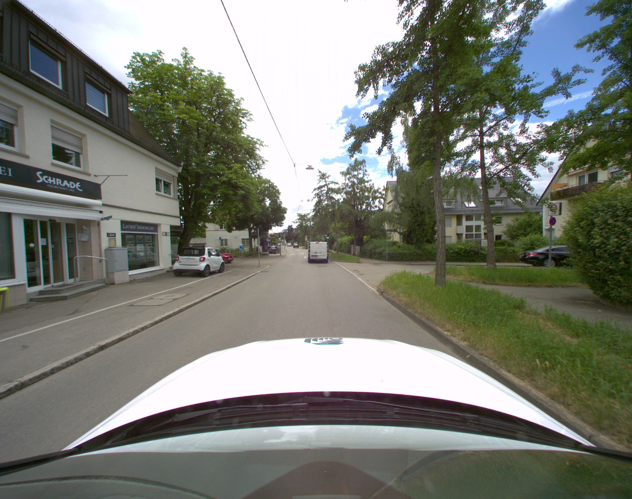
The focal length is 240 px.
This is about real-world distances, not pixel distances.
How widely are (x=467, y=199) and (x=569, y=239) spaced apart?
15.7 m

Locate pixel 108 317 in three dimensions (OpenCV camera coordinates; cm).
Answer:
(-478, 155, 533)

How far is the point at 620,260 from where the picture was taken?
193 inches

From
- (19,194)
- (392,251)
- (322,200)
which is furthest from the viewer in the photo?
(322,200)

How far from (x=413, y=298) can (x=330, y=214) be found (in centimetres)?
2080

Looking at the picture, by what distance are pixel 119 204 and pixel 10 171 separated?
3.82 m

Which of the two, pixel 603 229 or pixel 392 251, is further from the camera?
pixel 392 251

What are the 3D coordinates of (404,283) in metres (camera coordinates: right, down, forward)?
(2.41, 1.00, 6.76)

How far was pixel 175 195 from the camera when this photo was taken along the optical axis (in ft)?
48.2

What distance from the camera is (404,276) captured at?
792 cm

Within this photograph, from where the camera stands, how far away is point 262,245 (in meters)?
36.7

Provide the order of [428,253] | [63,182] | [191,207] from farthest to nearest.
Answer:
[428,253] > [191,207] > [63,182]

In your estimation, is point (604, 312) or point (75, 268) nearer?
point (604, 312)

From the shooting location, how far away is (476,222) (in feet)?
114

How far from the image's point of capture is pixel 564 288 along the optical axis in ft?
27.1

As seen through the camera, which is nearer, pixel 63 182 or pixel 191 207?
pixel 63 182

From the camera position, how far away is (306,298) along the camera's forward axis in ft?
22.6

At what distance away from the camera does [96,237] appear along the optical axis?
30.2ft

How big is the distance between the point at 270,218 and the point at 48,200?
82.9ft

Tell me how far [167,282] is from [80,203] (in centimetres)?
398

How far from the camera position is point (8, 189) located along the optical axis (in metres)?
6.38

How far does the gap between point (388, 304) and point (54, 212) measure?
1065 cm

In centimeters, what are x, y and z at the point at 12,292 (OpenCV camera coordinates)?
(-796, 115, 612)
